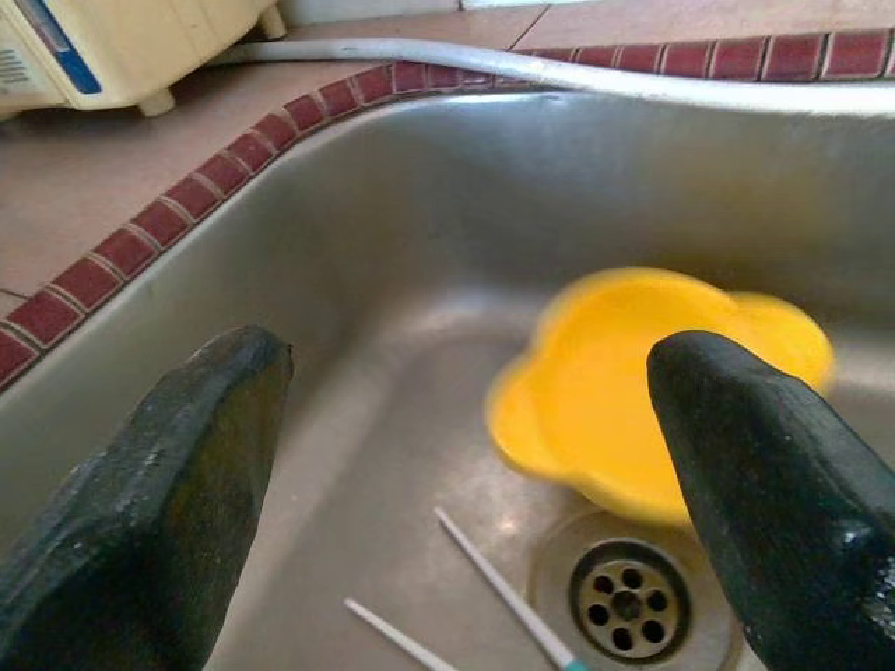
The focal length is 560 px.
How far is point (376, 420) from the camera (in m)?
0.320
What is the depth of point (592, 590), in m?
0.249
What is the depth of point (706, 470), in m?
0.080
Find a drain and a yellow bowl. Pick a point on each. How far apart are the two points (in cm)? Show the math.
Drain: at (629, 601), depth ≈ 24.3 cm
Yellow bowl: at (574, 420), depth ≈ 23.8 cm
Gap in the image plane ≈ 8.6 cm
Depth gap = 24.3 - 23.8 = 0.5 cm
Straight-line distance = √(gap in the image plane² + depth gap²) = √(8.6² + 0.5²) = 8.6 cm
